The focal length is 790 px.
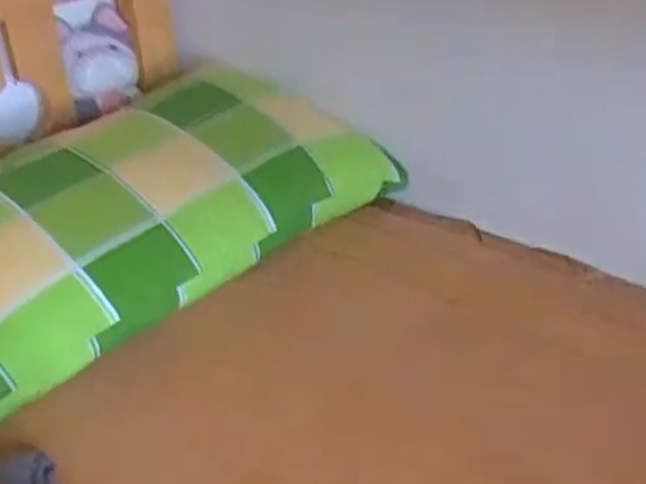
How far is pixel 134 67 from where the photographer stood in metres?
1.201

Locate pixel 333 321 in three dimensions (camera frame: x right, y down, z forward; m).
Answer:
(0.011, 0.086, 0.848)

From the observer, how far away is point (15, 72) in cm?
111.9

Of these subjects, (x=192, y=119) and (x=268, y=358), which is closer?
(x=268, y=358)

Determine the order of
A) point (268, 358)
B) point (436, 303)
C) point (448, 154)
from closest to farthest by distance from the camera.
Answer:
point (268, 358)
point (436, 303)
point (448, 154)

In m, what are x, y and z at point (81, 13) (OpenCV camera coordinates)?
(-0.367, -0.347, 1.184)

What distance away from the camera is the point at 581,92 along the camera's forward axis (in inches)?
34.32

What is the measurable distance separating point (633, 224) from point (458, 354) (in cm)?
36.3

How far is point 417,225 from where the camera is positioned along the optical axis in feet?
3.545

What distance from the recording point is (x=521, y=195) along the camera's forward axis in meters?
1.122

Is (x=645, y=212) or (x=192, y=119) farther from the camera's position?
(x=192, y=119)

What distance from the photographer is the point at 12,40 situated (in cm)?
113.6

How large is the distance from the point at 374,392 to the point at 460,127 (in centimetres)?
41.1

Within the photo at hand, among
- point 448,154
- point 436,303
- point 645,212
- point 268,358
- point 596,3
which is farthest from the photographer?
point 448,154

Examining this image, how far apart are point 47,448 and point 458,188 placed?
0.700 meters

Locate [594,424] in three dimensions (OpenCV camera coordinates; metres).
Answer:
(0.261, 0.176, 0.774)

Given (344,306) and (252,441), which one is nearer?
(252,441)

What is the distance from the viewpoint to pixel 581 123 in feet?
3.046

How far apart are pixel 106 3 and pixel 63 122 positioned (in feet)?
0.642

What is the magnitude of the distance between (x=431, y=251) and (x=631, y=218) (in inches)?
10.42

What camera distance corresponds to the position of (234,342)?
0.833 m

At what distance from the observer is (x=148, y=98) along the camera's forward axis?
3.982ft

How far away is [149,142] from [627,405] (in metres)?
0.633
